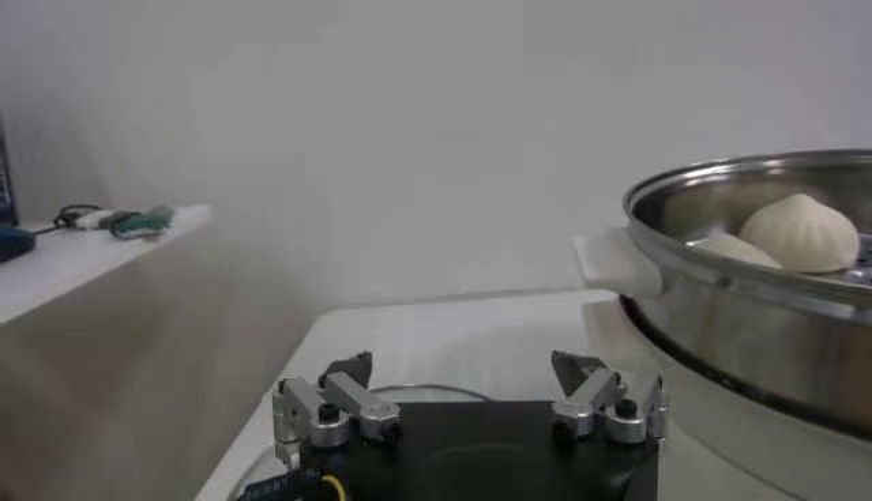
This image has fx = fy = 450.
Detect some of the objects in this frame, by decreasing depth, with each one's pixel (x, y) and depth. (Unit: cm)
- dark blue object: [14, 243]; 45.4 cm
- white steamed bun: [799, 232]; 34.0 cm
- white steamed bun: [725, 244]; 29.7 cm
- silver metal steamer pot: [767, 369]; 22.0 cm

